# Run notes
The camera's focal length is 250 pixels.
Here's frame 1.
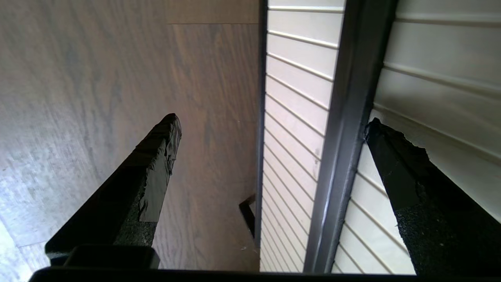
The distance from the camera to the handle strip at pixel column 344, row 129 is 15 cm.
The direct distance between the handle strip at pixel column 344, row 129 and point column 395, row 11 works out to 6 cm.
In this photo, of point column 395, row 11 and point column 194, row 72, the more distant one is point column 194, row 72.
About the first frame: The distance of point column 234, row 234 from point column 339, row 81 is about 47 cm.
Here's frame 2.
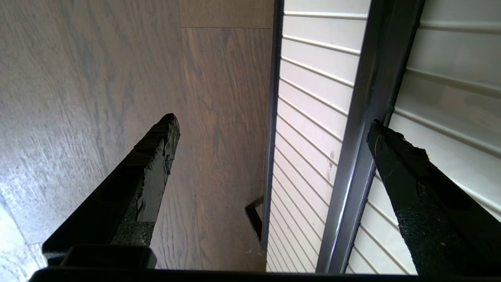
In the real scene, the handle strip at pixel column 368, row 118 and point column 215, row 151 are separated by 32 cm, point to point.
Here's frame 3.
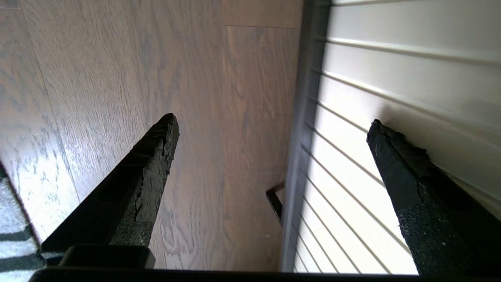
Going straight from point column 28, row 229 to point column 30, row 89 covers 26 cm.
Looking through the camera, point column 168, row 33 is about 39 cm away.
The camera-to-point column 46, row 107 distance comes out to 38 cm.
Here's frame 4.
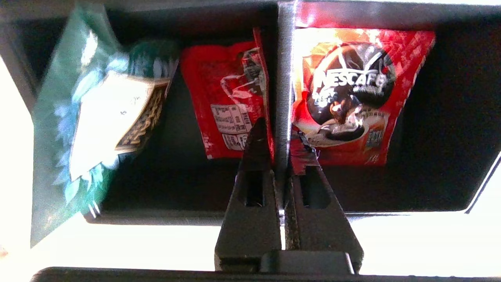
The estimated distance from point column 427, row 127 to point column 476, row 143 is 3 cm.
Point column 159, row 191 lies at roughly 17 cm from the camera.
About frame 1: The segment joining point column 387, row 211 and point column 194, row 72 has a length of 32 cm.
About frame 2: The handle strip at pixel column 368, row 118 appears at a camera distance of 15 cm.
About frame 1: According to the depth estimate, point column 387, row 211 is 13 cm from the camera.
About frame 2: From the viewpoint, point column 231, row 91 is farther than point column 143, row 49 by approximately 6 cm.
